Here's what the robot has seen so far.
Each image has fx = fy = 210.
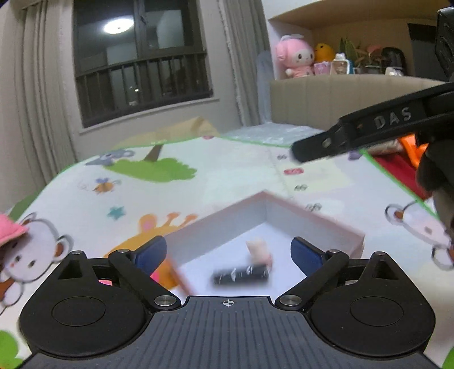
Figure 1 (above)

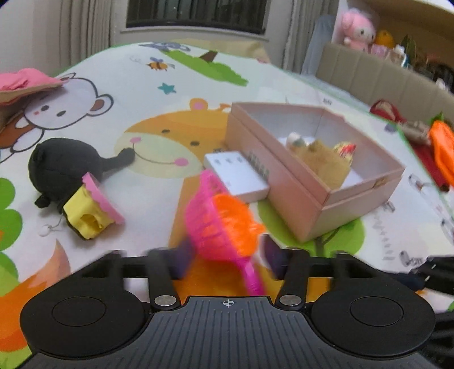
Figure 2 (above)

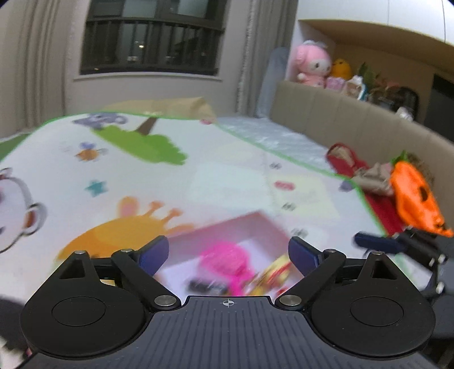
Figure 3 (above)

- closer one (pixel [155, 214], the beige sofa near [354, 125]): pixel [155, 214]
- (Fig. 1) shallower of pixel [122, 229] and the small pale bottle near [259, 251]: small pale bottle near [259, 251]
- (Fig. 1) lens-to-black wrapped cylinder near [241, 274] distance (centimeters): 27.1
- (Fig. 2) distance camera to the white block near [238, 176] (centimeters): 23.1
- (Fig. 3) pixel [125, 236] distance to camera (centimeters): 33.3
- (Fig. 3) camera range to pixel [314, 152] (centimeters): 95.6
